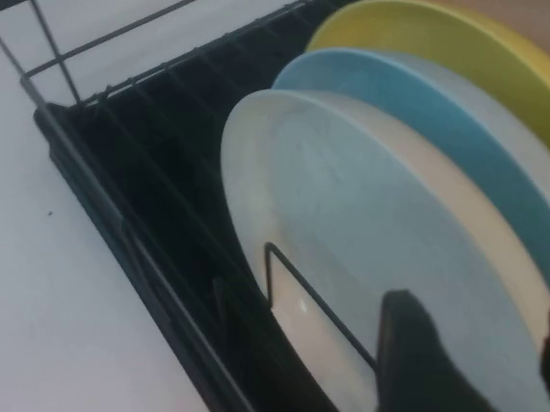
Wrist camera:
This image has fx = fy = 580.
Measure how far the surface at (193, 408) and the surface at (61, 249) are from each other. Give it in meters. 0.155 m
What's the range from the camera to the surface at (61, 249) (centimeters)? 40.8 cm
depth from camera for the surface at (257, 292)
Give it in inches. 13.2 in
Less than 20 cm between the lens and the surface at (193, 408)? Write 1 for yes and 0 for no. 0
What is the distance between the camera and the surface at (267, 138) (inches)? 9.7 in
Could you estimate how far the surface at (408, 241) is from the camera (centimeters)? 20.4 cm
